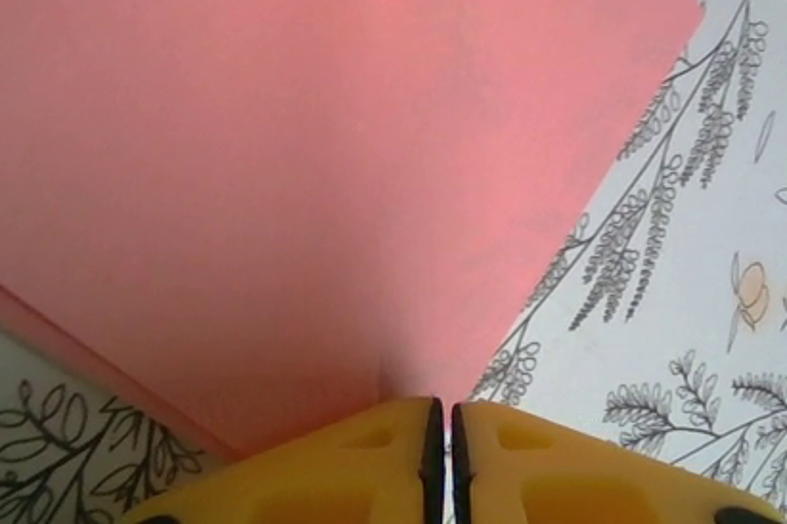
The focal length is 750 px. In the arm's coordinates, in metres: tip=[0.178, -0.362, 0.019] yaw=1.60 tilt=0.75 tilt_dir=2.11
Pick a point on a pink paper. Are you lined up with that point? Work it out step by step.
Pink paper: pixel (280, 146)
Spot straight below the gripper: (422, 420)
Gap right in the picture ≈ -0.019 m
Gap up in the picture ≈ 0.038 m
Picture right, in the arm's axes = (cos(yaw), sin(yaw)) = (cos(1.60), sin(1.60)) = (-0.029, 1.000)
Picture up, in the arm's axes = (-sin(yaw), cos(yaw)) = (-1.000, -0.029)
Move = gap right · picture right + gap up · picture up = -0.019 · (-0.029, 1.000) + 0.038 · (-1.000, -0.029) = (-0.037, -0.020) m
New position = tip + move = (0.178, -0.362) + (-0.037, -0.020) = (0.141, -0.382) m
Distance to move = √((-0.037)² + (-0.020)²) = 0.042 m
Lined up (within 0.02 m)? 0.042 ≥ 0.02, so no
